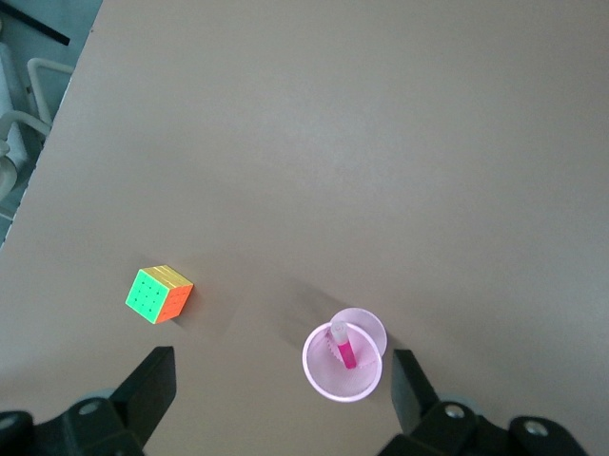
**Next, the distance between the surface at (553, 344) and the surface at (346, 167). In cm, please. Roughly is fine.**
33 centimetres.

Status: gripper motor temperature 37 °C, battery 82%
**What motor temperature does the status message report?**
The gripper motor temperature is reported as 37 °C.

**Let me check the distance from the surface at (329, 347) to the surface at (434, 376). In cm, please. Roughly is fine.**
14 centimetres.

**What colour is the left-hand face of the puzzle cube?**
Bright green

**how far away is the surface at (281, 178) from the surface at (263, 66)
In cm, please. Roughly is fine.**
17 centimetres.

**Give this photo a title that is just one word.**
Tabletop

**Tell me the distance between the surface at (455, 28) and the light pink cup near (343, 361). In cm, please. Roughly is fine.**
44 centimetres.

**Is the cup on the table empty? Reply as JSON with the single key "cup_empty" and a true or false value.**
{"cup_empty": false}

